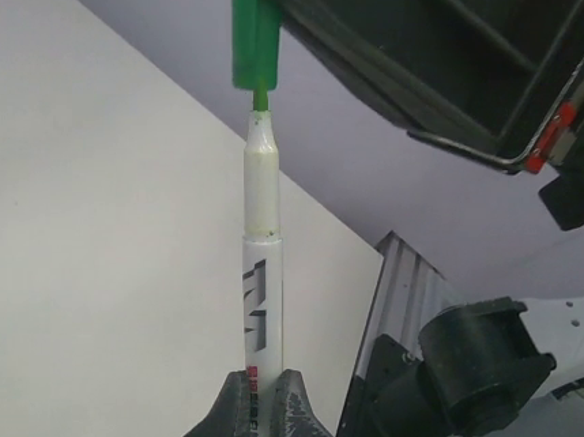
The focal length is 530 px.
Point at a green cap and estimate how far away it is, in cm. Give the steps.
Location: (255, 11)
Opposite edges: (233, 37), (278, 35)
Apparent span = sqrt((278 - 233)**2 + (37 - 35)**2) = 45 px
Actual span ~ 1.0 cm
Distance from the camera = focal length * actual span / apparent span = 530 * 1.0 / 45 = 11.8 cm
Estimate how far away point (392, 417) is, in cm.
43.8
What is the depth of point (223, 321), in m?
0.430
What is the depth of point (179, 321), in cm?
40.1
